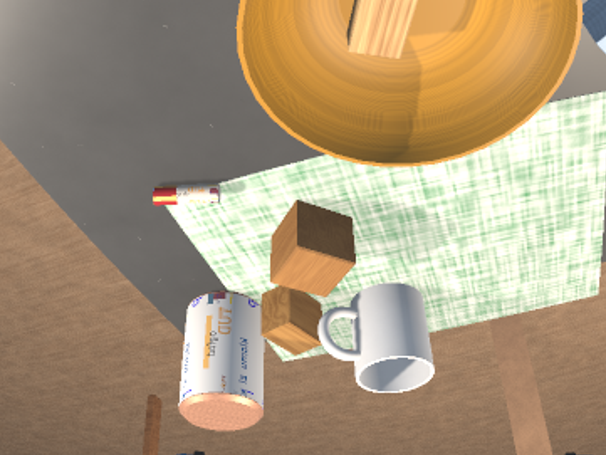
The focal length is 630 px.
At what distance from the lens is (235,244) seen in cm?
52.5

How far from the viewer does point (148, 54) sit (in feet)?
1.26

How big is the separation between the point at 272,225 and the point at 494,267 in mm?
208

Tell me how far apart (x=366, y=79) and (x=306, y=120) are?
0.161 ft

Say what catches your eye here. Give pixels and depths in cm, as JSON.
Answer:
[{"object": "bowl", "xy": [460, 32], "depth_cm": 36.8}, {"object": "mug", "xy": [385, 334], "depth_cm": 53.5}, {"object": "can", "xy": [222, 361], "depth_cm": 52.1}, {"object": "battery", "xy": [187, 193], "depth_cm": 46.2}]

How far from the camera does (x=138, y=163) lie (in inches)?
17.91

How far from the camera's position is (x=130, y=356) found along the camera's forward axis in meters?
2.29

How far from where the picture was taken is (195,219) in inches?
19.71

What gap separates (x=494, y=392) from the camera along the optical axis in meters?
2.60

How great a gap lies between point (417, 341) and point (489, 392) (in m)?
2.27

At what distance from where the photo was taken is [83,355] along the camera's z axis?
2.28 meters

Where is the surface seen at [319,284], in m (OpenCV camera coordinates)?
(0.013, 0.044, 0.487)

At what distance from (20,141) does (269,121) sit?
0.19 meters

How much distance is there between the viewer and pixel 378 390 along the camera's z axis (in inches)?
22.38

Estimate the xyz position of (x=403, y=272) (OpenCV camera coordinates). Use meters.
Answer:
(0.090, 0.041, 0.559)
